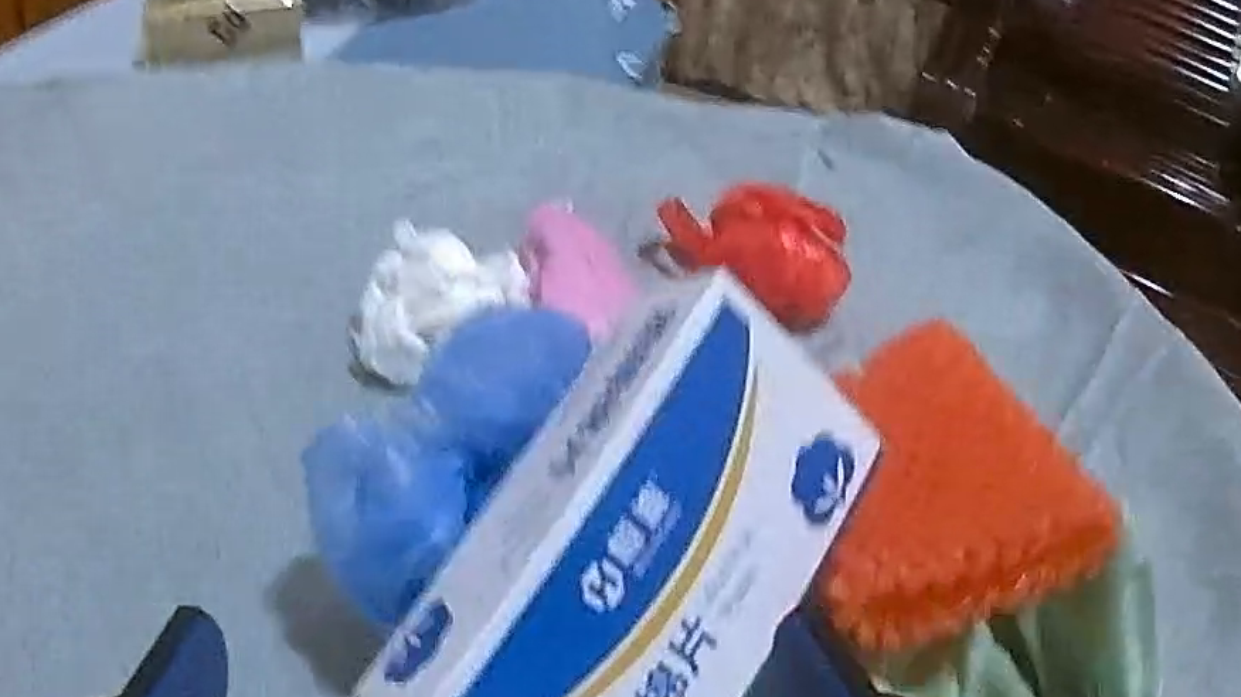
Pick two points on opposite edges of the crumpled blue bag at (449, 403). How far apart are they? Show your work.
Real span ≈ 7.4 cm
Edges: (327, 570), (522, 306)
Apparent span = √((522 - 327)² + (570 - 306)²) = 328 px
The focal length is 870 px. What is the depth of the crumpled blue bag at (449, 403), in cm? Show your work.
Distance from the camera = focal length · real span / apparent span = 870 · 7.4 / 328 = 19.6 cm
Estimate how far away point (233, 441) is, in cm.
26.5
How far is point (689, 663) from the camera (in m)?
0.151
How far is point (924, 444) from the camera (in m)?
0.188
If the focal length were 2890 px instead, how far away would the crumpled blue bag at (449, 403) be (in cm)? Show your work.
Distance from the camera = focal length · real span / apparent span = 2890 · 7.4 / 328 = 65.2 cm
